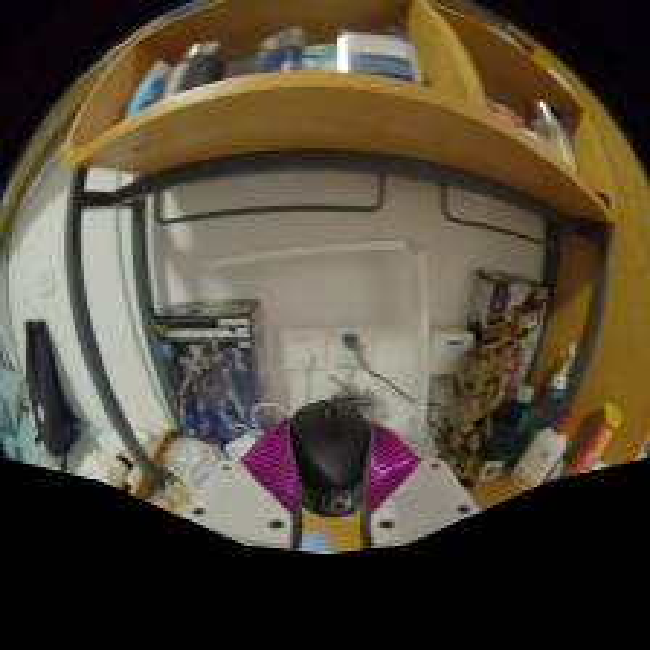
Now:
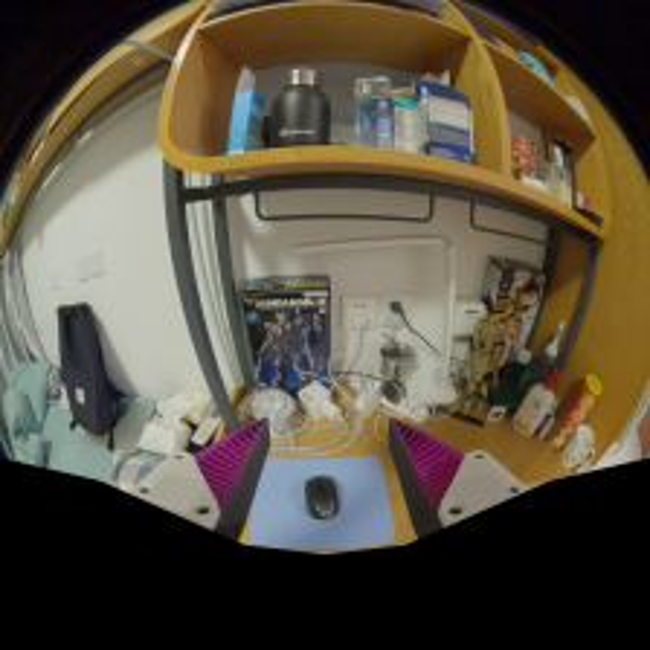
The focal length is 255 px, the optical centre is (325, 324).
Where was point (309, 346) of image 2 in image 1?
[234, 390]
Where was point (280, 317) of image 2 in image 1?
[195, 352]
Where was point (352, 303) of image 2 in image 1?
[292, 336]
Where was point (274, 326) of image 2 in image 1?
[190, 362]
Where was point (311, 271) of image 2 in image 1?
[239, 295]
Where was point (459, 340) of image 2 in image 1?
[440, 382]
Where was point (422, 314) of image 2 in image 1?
[388, 351]
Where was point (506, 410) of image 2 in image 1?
[503, 465]
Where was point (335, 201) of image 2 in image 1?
[266, 205]
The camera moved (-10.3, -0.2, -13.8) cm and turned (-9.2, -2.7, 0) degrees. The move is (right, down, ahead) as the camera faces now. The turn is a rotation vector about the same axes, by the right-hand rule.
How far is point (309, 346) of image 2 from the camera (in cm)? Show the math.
Same point in image 1: (234, 390)
Lens distortion: too large to triangulate
Depth: about 57.6 cm
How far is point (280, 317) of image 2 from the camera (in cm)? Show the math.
Same point in image 1: (195, 352)
Lens distortion: too large to triangulate
Depth: about 53.8 cm
